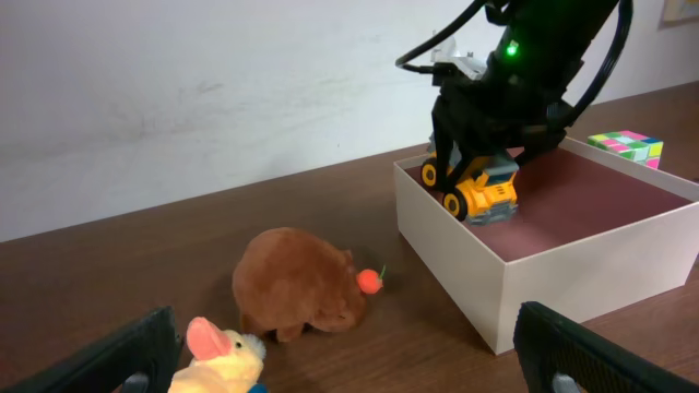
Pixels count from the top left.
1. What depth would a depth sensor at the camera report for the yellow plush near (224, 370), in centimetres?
24.0
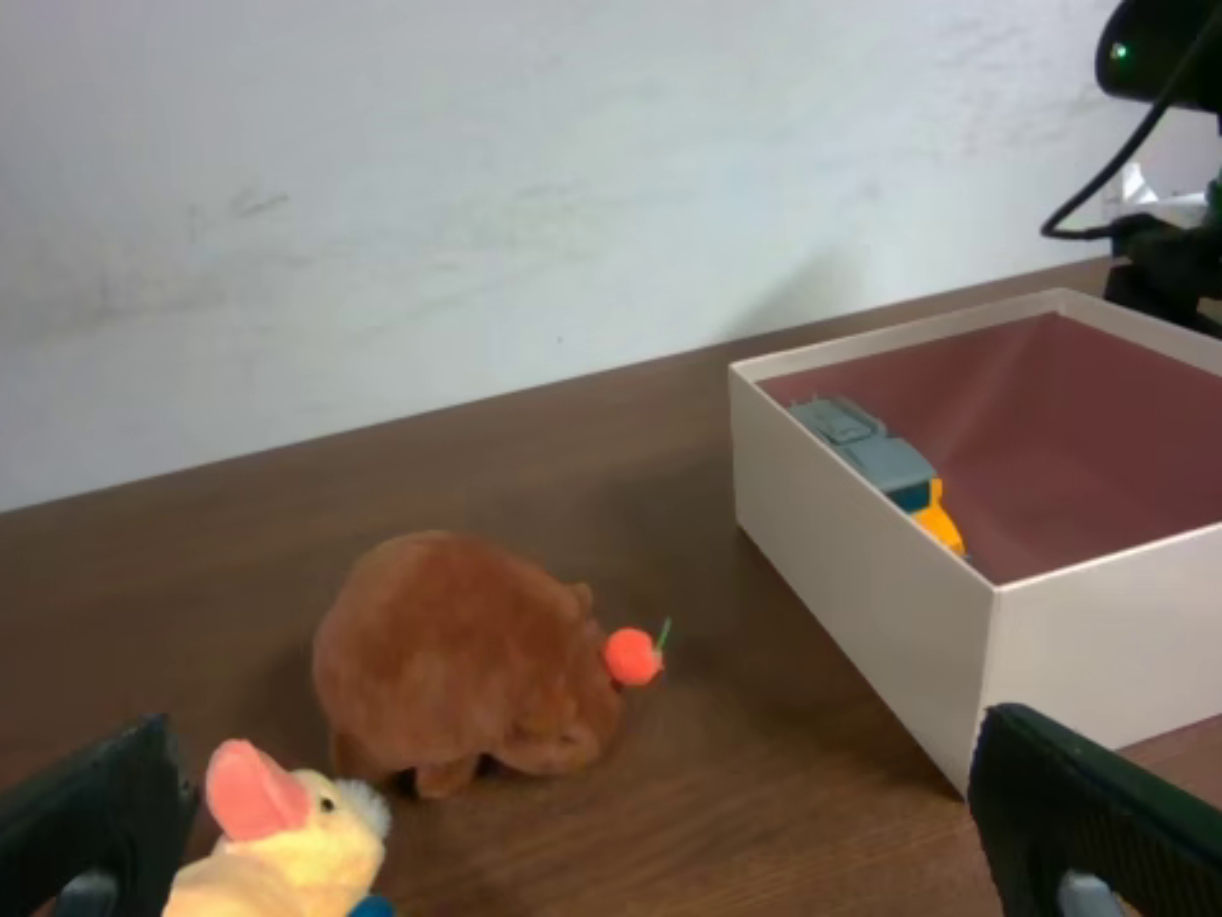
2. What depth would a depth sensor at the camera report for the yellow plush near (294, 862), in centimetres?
24.1
